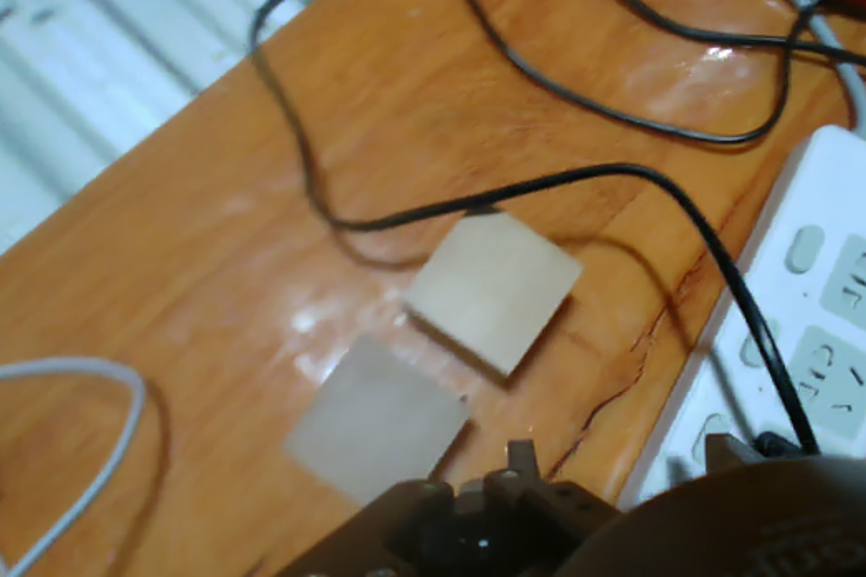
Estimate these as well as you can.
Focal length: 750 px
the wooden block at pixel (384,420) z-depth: 25.5 cm.
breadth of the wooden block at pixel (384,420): 4.7 cm.
